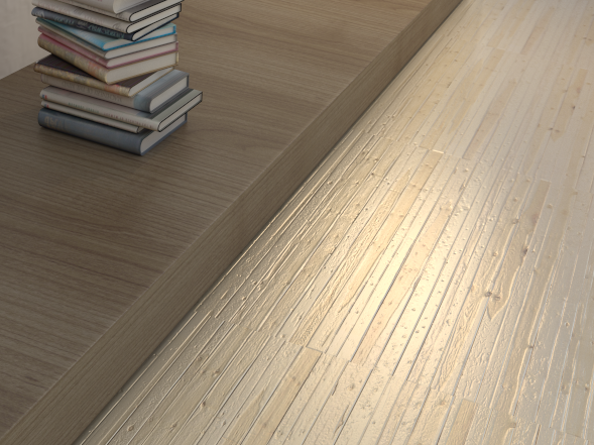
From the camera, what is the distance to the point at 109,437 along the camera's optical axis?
146 cm

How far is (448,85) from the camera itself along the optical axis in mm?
2780

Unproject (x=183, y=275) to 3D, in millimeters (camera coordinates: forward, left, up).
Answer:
(1644, 204, -95)

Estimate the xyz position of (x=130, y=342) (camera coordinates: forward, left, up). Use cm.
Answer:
(152, 27, -20)

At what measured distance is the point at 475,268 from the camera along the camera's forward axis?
1936 millimetres

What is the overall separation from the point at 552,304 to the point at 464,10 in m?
1.87

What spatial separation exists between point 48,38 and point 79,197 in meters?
0.40

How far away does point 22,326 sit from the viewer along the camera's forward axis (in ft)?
4.66

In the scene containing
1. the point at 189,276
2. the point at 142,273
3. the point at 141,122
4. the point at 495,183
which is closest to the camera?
the point at 142,273

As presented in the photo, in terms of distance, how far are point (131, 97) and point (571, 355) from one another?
3.34ft

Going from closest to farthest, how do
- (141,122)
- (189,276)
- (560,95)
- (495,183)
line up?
(189,276) < (141,122) < (495,183) < (560,95)

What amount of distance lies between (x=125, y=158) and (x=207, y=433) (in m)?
0.65

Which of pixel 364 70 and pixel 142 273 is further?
pixel 364 70

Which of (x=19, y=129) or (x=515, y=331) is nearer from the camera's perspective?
(x=515, y=331)

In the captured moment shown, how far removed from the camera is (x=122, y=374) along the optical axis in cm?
153

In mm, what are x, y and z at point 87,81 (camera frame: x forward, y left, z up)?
(1858, 429, 291)

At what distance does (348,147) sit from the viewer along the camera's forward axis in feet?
7.75

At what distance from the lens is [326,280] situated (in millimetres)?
1857

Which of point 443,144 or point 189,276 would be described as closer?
point 189,276

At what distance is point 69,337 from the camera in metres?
1.41

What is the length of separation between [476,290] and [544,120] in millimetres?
946

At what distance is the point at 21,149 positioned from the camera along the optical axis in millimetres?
1872

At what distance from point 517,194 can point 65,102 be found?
3.63 ft
